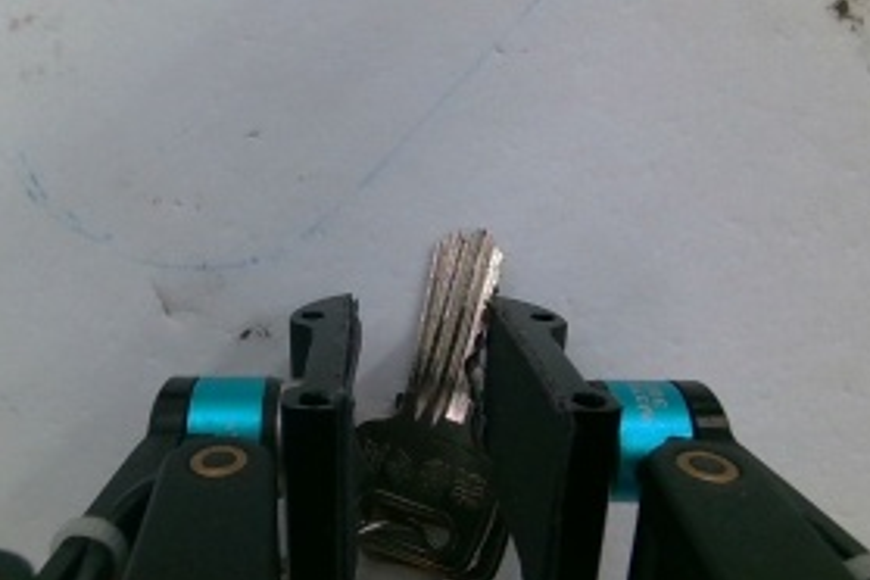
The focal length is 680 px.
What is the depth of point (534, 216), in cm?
11.3
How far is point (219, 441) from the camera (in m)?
0.073
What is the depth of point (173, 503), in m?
0.063
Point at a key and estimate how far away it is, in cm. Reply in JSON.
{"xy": [453, 335], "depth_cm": 11.1}
